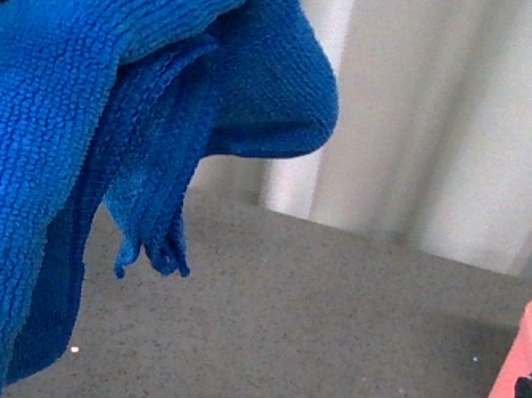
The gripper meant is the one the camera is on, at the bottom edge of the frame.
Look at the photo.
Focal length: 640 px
> Determine whether the blue towel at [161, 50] is positioned to the right of the gripper in the frame.
no
> Forward distance along the approach axis, fingertips to the blue towel? Measure in centimeters.
8.0
